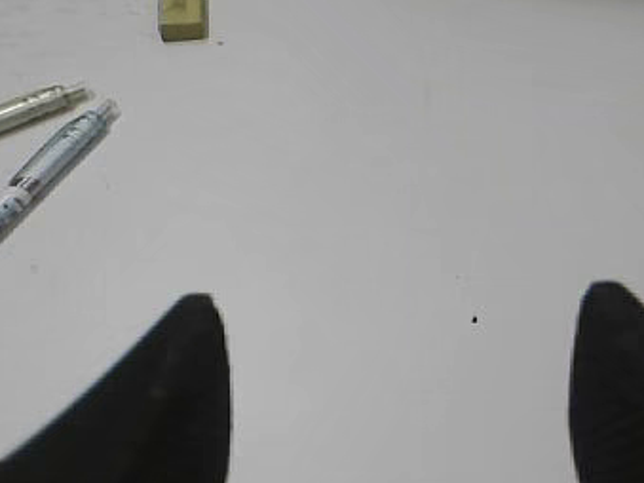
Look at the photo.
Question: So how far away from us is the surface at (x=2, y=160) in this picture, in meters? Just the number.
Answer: 0.433

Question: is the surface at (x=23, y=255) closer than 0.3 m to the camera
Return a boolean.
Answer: False

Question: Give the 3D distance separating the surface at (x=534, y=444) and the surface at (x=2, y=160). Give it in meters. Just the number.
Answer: 0.261

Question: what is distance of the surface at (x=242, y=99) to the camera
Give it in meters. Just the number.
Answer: 0.445

